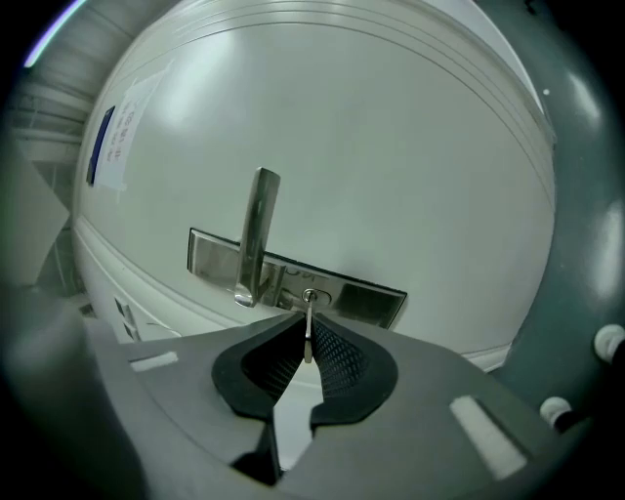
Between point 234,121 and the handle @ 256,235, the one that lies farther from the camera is point 234,121.
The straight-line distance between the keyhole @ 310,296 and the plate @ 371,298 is 9 cm.
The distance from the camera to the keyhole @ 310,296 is 19 cm.
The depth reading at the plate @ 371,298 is 19 cm.
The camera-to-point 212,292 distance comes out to 20 cm.
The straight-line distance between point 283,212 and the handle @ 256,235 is 6 cm.
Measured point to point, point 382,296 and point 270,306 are 16 cm apart.
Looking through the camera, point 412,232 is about 18 cm away.
